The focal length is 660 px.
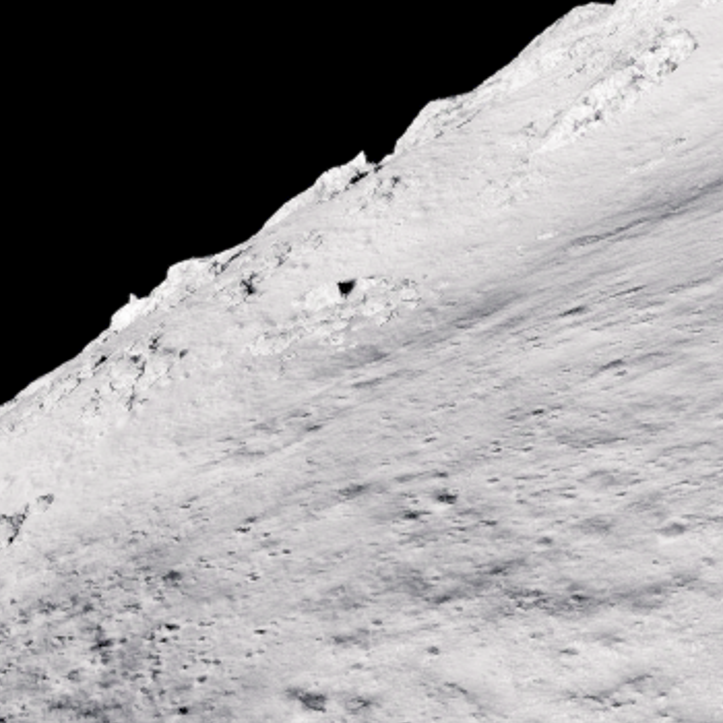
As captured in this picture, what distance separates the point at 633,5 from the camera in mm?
55942

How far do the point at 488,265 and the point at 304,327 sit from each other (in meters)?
11.1

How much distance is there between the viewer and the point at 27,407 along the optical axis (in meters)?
54.5

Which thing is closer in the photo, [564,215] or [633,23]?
[564,215]

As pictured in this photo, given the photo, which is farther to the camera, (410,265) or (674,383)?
(410,265)

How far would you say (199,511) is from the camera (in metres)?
26.0

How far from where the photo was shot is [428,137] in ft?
199

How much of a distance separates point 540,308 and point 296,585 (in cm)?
1488

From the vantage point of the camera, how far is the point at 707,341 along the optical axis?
633 inches

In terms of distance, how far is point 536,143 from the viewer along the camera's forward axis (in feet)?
156

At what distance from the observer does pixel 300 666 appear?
537 inches

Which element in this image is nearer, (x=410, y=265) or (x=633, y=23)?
(x=410, y=265)

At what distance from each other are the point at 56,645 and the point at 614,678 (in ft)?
60.6

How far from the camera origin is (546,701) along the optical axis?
31.0 ft

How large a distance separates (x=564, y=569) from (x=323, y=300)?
102ft

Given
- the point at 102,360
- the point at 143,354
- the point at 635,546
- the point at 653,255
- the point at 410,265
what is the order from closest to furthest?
1. the point at 635,546
2. the point at 653,255
3. the point at 410,265
4. the point at 143,354
5. the point at 102,360

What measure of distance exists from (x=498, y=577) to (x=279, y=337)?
93.4 feet

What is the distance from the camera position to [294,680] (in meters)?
13.3

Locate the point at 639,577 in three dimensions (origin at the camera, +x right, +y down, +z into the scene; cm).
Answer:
(493, 381, 1071)

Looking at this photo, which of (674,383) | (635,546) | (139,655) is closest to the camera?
(635,546)

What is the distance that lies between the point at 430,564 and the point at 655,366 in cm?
790

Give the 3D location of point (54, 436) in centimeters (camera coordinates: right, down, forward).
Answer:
(-1917, 527, 4596)

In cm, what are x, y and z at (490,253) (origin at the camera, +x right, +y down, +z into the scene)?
(745, -591, 3812)
